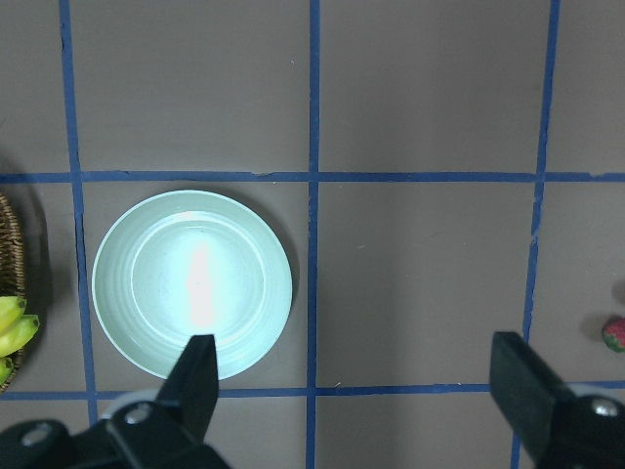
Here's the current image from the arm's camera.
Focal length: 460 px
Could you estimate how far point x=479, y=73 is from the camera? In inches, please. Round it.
Maybe 18 in.
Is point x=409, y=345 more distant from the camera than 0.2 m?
yep
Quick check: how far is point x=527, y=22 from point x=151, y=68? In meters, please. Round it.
~0.38 m
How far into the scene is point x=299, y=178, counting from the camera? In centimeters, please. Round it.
I'd estimate 47 cm.
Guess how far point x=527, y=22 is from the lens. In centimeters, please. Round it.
Roughly 46 cm from the viewpoint.
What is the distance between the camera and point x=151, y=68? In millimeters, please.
446 mm or so.
